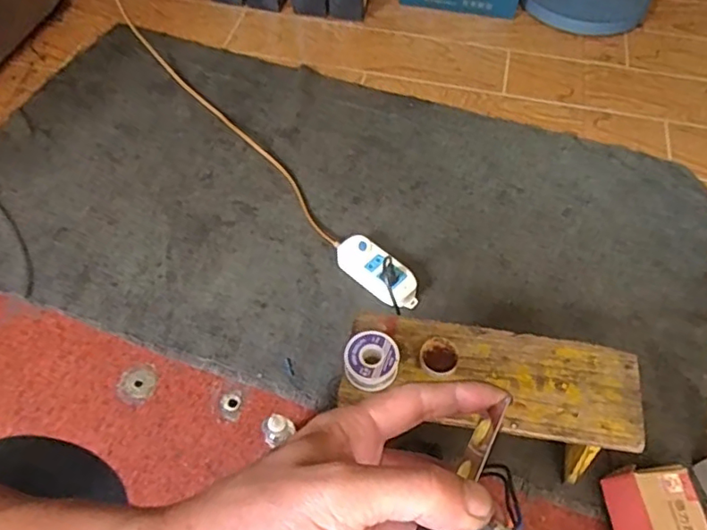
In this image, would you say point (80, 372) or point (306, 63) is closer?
point (80, 372)

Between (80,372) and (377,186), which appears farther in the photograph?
(377,186)

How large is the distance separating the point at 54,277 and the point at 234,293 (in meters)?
0.270

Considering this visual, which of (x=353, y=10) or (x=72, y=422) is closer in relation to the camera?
(x=72, y=422)

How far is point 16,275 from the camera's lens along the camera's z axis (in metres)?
0.874

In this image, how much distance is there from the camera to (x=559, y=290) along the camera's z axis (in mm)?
847

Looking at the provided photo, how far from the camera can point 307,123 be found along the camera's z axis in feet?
3.476

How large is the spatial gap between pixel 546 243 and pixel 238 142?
0.566 meters

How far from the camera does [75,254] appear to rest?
0.887 m

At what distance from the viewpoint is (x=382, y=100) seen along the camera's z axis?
3.621 feet

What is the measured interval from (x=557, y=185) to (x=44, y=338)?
848 mm

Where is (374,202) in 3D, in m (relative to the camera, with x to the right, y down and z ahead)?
(0.036, -0.107, 0.953)

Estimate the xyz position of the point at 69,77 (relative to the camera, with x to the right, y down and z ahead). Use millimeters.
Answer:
(-565, -374, 1151)

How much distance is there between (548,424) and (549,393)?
33mm

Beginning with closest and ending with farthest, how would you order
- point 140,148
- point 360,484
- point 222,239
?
point 360,484 → point 222,239 → point 140,148

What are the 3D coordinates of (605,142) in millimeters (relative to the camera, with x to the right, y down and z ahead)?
(473, -229, 1023)

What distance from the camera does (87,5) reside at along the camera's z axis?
1248 millimetres

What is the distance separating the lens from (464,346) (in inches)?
23.13

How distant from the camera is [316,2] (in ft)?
4.050

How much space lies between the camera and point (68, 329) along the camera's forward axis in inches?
32.14

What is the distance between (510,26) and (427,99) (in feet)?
1.066

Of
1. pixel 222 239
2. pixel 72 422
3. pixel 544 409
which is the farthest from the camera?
pixel 222 239

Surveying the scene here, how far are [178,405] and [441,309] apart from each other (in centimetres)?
39.0
